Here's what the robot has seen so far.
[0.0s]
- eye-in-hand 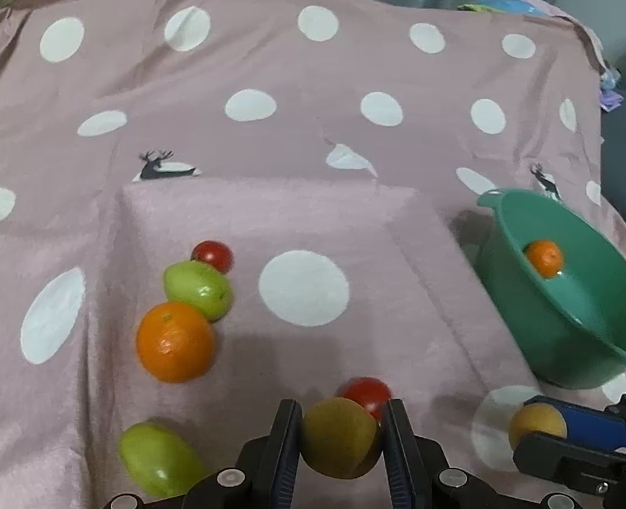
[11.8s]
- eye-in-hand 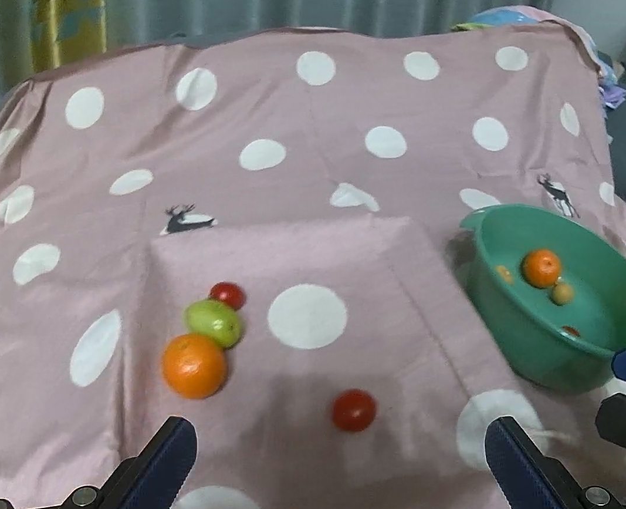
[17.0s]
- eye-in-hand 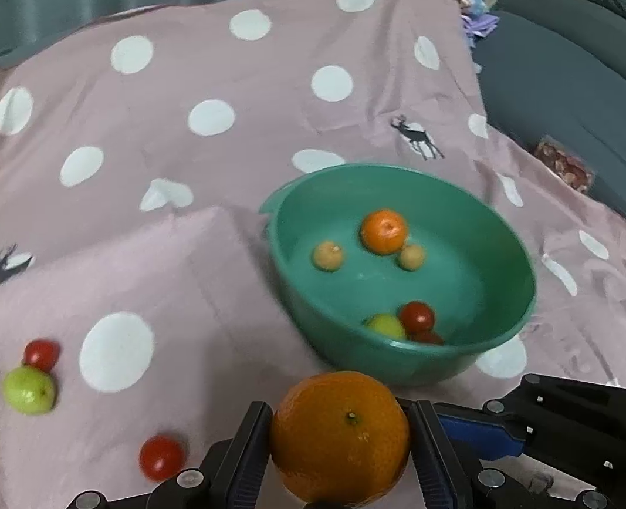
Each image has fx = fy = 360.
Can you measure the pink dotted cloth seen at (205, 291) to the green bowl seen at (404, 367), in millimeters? The pink dotted cloth seen at (205, 291) and the green bowl seen at (404, 367) are 166 mm apart.
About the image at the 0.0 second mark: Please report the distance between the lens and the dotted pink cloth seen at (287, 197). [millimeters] The z-distance from the camera to the dotted pink cloth seen at (287, 197) is 309 mm.
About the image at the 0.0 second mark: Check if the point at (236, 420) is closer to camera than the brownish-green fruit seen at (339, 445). no
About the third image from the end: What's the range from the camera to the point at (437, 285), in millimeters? The image puts the point at (437, 285) at a depth of 270 mm.
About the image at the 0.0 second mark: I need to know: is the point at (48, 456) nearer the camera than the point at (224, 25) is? yes
